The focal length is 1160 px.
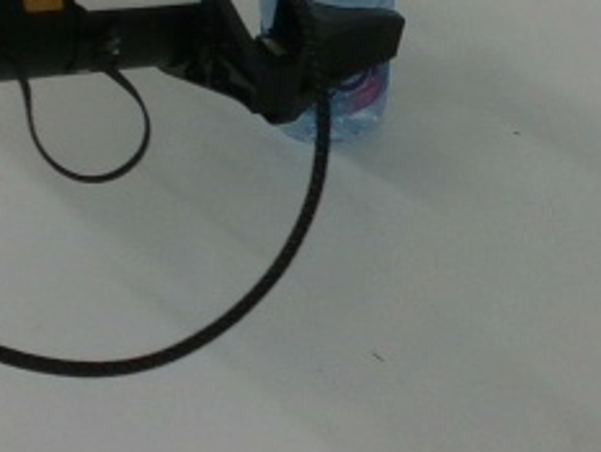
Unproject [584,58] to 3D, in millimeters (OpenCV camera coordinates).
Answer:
(155, -92, 634)

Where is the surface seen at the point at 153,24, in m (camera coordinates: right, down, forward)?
(-0.056, -0.077, 0.444)

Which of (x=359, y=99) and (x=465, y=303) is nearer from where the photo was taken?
(x=465, y=303)

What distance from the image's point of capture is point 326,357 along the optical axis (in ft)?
1.584

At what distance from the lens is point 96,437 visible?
0.451m

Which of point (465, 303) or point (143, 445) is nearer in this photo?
point (143, 445)

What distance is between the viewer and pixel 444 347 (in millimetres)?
489

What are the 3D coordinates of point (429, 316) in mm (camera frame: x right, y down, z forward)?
(56, 39, 501)

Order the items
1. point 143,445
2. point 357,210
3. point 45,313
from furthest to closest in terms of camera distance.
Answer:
point 357,210 → point 45,313 → point 143,445

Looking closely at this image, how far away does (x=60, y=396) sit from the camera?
46.4cm

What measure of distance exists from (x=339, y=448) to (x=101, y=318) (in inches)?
4.56

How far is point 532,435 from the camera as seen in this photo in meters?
0.462

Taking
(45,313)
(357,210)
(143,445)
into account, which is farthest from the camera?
(357,210)

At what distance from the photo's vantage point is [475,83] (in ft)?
2.009

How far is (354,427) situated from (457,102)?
0.210 m

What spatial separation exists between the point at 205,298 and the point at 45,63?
127 millimetres

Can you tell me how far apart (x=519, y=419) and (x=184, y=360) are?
0.137 m

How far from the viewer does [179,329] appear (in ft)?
1.605

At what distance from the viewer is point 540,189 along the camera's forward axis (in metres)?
0.560

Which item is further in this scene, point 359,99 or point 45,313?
point 359,99

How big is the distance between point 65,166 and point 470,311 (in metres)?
0.202

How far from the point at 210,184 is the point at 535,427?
0.188 metres

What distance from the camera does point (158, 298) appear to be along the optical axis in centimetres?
50.1
